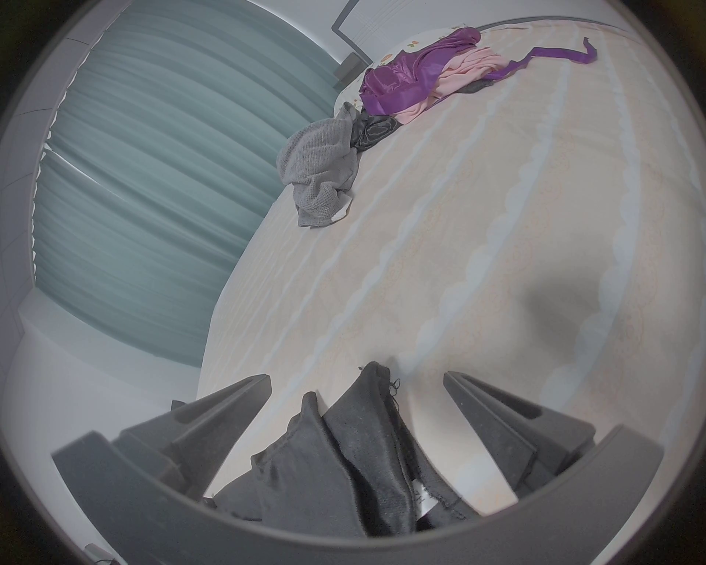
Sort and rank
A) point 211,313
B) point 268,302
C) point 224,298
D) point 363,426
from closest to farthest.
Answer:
point 363,426 → point 268,302 → point 224,298 → point 211,313

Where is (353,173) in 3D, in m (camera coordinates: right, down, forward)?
(0.001, -0.192, 0.307)

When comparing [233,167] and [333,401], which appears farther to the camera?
[233,167]

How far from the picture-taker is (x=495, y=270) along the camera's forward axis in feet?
0.32

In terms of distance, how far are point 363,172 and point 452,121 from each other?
6.17 inches

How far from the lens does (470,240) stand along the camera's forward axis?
117 mm

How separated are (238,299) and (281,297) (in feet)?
1.27

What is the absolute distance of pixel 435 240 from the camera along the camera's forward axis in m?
0.14

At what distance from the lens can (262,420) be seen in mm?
205

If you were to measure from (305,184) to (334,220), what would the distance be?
7.0cm

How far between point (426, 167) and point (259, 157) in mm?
1374

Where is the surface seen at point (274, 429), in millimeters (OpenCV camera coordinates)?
(-92, 172, 180)

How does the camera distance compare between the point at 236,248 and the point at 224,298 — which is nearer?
the point at 224,298

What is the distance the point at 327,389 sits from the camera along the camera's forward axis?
0.503ft

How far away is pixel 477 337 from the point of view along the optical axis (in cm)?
9.3

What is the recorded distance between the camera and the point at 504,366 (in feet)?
0.25

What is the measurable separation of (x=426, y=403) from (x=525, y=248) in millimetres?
108

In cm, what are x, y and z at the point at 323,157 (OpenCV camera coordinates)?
(-4.8, -20.2, 27.4)

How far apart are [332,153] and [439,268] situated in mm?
278

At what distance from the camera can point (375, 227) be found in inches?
7.83

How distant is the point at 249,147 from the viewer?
1.02 meters

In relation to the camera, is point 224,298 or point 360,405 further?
point 224,298

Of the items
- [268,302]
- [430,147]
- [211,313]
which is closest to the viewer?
[430,147]
